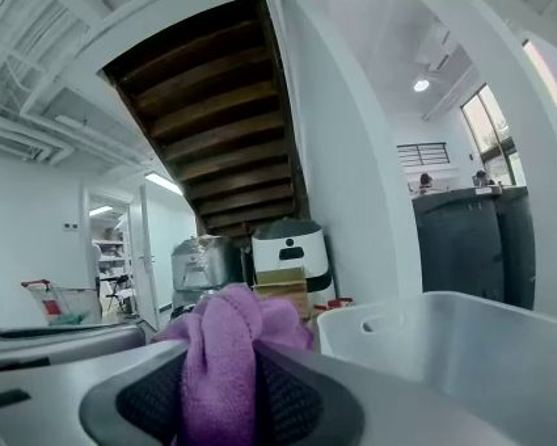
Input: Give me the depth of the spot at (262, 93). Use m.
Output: 1.47
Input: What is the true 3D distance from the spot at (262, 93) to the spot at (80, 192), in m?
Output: 2.43
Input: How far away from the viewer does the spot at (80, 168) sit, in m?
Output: 1.73
